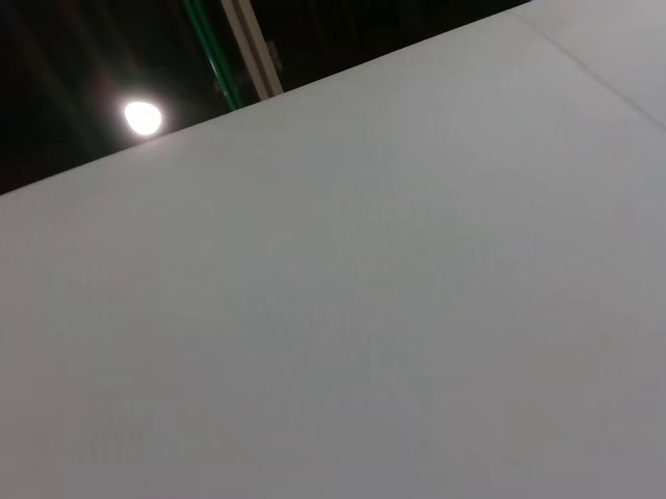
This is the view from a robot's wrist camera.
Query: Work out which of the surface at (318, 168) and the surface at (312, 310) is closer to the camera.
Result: The surface at (312, 310) is closer.
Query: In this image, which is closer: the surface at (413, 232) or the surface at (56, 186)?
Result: The closer one is the surface at (413, 232).
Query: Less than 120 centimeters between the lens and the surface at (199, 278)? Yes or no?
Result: yes
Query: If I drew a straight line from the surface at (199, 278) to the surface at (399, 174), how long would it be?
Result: Roughly 28.5 centimeters.
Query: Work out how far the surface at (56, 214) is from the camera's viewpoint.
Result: The camera is 93.4 centimeters from the surface at (56, 214).
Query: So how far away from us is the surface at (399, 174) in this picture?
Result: The surface at (399, 174) sits about 81.5 centimeters away.
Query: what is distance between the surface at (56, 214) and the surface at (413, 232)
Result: Around 54.2 centimeters.
